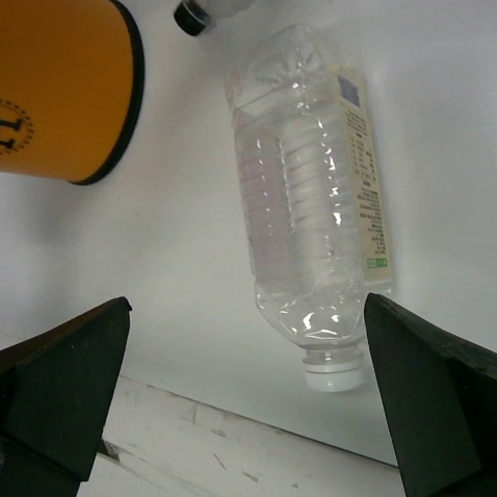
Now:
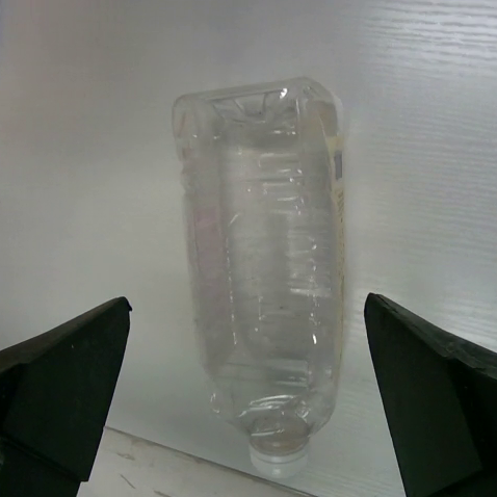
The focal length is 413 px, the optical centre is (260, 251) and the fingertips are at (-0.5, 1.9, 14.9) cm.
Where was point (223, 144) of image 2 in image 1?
[257, 97]
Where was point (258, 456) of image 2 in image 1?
[310, 370]
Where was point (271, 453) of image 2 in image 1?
[323, 364]
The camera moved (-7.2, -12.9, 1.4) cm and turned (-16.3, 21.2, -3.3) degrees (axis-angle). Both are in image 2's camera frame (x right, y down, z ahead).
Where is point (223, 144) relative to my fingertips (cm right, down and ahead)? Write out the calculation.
Same point in image 1: (257, 97)
Lens distortion: small
Corrected for the turn = (257, 97) rotated by (16.3, -21.2, 3.3) degrees = (96, -84)
Parallax in y = -84 - 144 = -228 px
Pixels from centre = -84 - 251 = -335 px
Depth = (focal length * move down - pixels from centre * move ahead) / parallax = (413 * (-12.9) - (-335) * 1.4) / (-228) = (-5327.7 - (-469)) / (-228) = -4858.7 / (-228) = 21.3 cm
Right of the camera = (x - centre x) * depth / focal length = (223 - 260) * 21.3 / 413 = -1.9 cm
Down from the camera = (y - centre y) * depth / focal length = (144 - 251) * 21.3 / 413 = -5.5 cm
From the fingertips = (right, down, depth) - fingertips = (-1.9, -5.5, 21.3) - (-0.5, 1.9, 14.9) = (-1.4, -7.4, 6.4) cm
Would closing now pinch that exact spot? no
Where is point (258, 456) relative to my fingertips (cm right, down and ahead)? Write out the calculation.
Same point in image 1: (310, 370)
Lens distortion: small
Corrected for the turn = (310, 370) rotated by (16.3, -21.2, 3.3) degrees = (151, 248)
Parallax in y = 248 - 456 = -208 px
Pixels from centre = 248 - 251 = -3 px
Depth = (focal length * move down - pixels from centre * move ahead) / parallax = (413 * (-12.9) - (-3) * 1.4) / (-208) = (-5327.7 - (-4.2)) / (-208) = -5323.5 / (-208) = 25.6 cm
Right of the camera ≈ -0.2 cm
Down from the camera ≈ 12.9 cm
From the fingertips = (right, down, depth) - fingertips = (-0.2, 12.9, 25.6) - (-0.5, 1.9, 14.9) = (0.3, 11.0, 10.7) cm
Would closing now pinch that exact spot? no
